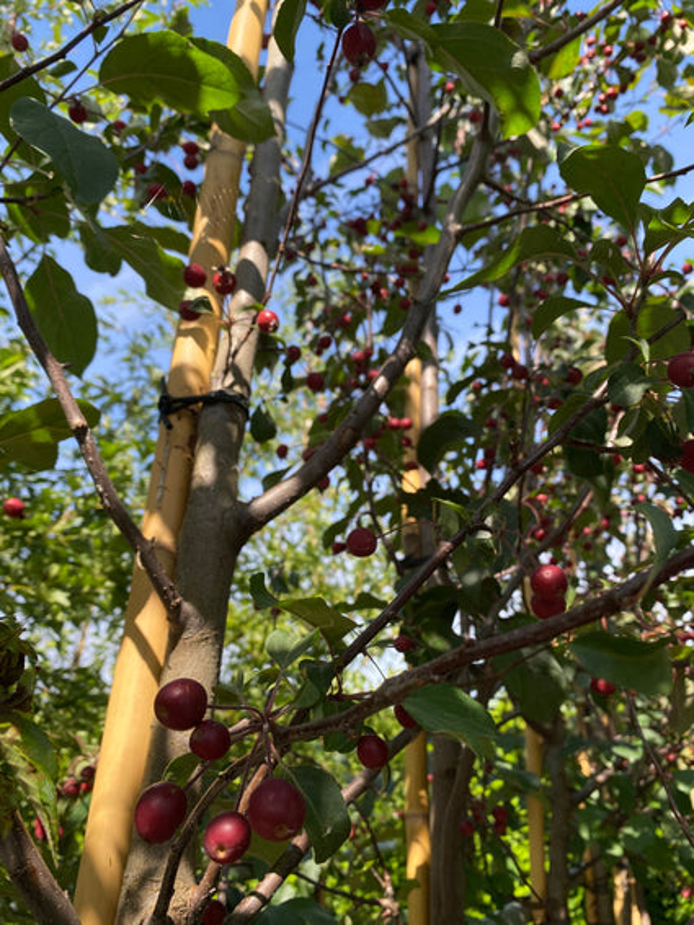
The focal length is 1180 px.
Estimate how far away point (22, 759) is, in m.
0.39
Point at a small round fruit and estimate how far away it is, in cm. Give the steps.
Location: (160, 811)
Endpoints: (146, 840), (173, 783)
Span in pixels = √((173 - 146)² + (840 - 783)²) = 63 px
Actual span ≈ 2.0 cm
Depth = focal length × actual span / span in pixels = 1180 × 2.0 / 63 = 37.5 cm
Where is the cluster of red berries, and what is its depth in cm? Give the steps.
Location: (211, 746)
Endpoints: (154, 703), (271, 840)
Span in pixels = √((271 - 154)² + (840 - 703)²) = 180 px
Actual span ≈ 5.7 cm
Depth = focal length × actual span / span in pixels = 1180 × 5.7 / 180 = 37.4 cm
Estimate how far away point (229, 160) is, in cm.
65.9
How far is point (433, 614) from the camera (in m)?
0.54
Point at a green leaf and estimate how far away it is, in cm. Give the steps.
Location: (169, 74)
Endpoints: (103, 59), (240, 93)
Span in pixels = √((240 - 103)² + (93 - 59)²) = 141 px
Actual span ≈ 5.6 cm
Depth = focal length × actual span / span in pixels = 1180 × 5.6 / 141 = 46.9 cm
